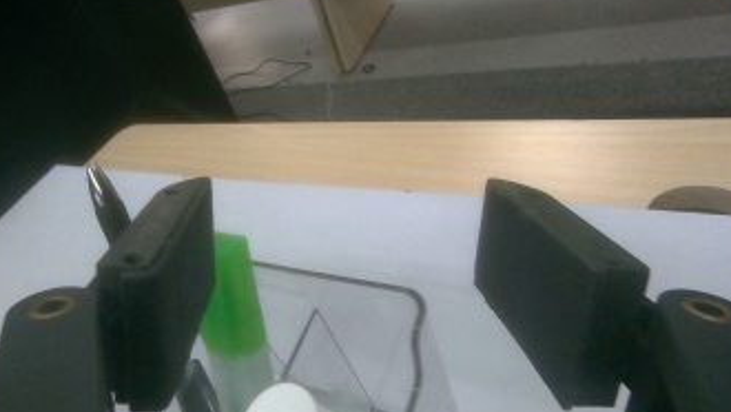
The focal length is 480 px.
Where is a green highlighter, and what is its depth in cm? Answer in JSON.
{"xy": [233, 331], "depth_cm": 16.1}
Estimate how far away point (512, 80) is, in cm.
146.0
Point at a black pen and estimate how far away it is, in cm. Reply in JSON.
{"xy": [111, 215], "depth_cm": 18.4}
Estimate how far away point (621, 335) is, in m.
0.067
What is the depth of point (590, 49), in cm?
144.3
